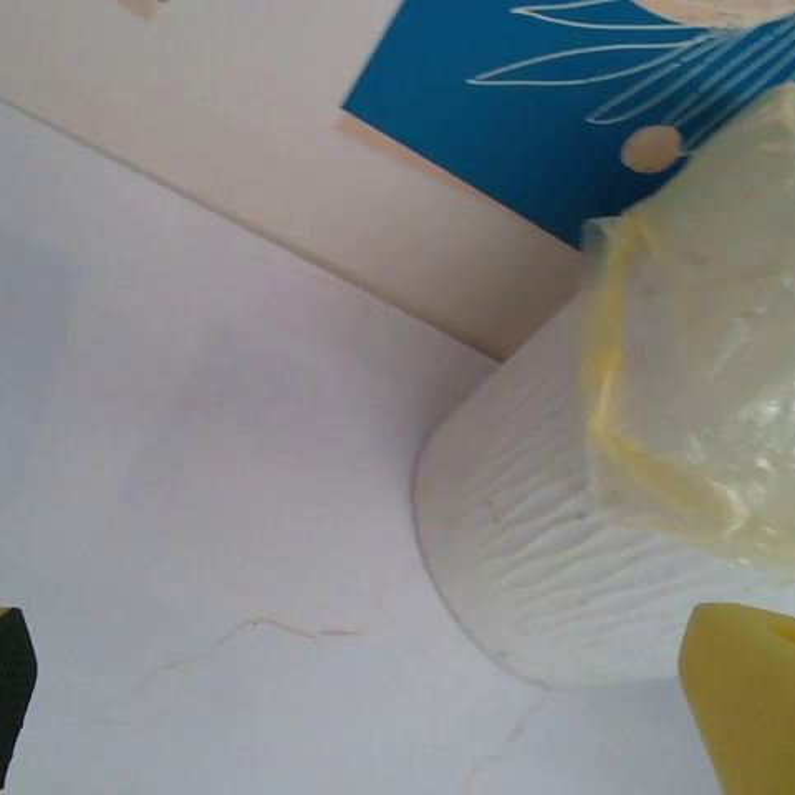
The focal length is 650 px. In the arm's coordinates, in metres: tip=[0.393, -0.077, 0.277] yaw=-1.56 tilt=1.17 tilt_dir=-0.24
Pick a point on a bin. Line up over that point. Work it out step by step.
Bin: at (558, 549)
Spot straight below the gripper: below the picture
Gap right in the picture: about 0.205 m
Gap up in the picture: about 0.112 m
Picture right, in the arm's axes = (cos(yaw), sin(yaw)) = (cos(-1.56), sin(-1.56)) = (0.011, -1.000)
Picture up, in the arm's axes = (-sin(yaw), cos(yaw)) = (1.000, 0.011)
Move = gap right * picture right + gap up * picture up = 0.205 * (0.011, -1.000) + 0.112 * (1.000, 0.011) = (0.114, -0.204) m
New position = tip + move = (0.393, -0.077) + (0.114, -0.204) = (0.507, -0.281) m
Length of the move = sqrt(0.114^2 + (-0.204)^2) = 0.234 m
Lined up before moving (within 0.02 m)? 0.234 >= 0.02, so no
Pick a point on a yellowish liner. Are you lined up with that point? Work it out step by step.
Yellowish liner: at (742, 365)
Spot straight below the gripper: below the picture
Gap right in the picture: about 0.172 m
Gap up in the picture: about 0.125 m
Picture right, in the arm's axes = (cos(yaw), sin(yaw)) = (cos(-1.56), sin(-1.56)) = (0.011, -1.000)
Picture up, in the arm's axes = (-sin(yaw), cos(yaw)) = (1.000, 0.011)
Move = gap right * picture right + gap up * picture up = 0.172 * (0.011, -1.000) + 0.125 * (1.000, 0.011) = (0.127, -0.171) m
New position = tip + move = (0.393, -0.077) + (0.127, -0.171) = (0.520, -0.248) m
Length of the move = sqrt(0.127^2 + (-0.171)^2) = 0.213 m
Lined up (within 0.02 m)? 0.213 >= 0.02, so no
